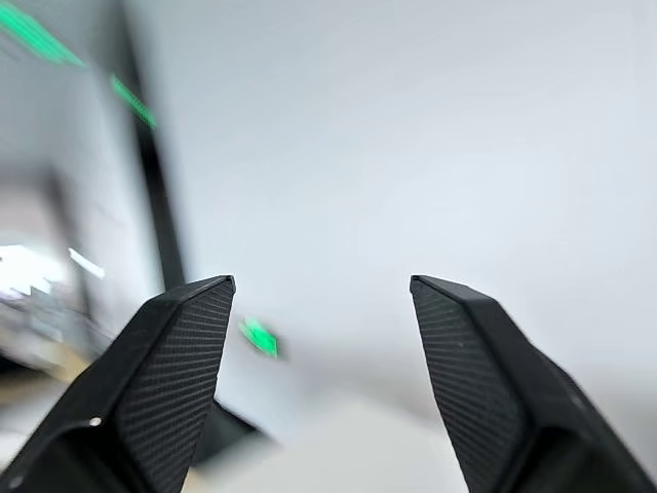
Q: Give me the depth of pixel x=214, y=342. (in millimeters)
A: 89 mm
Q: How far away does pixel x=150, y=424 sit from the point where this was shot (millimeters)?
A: 61 mm
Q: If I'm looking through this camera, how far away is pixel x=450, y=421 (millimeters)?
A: 77 mm
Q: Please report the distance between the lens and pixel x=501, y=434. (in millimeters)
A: 60 mm
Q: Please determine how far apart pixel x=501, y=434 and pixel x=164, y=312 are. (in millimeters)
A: 73 mm
